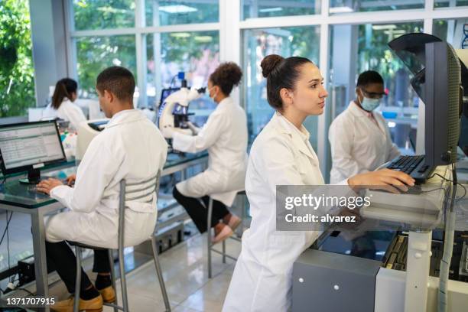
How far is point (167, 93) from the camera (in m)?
3.44
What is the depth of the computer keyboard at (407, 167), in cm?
117.8
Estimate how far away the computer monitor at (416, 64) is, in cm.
95.6
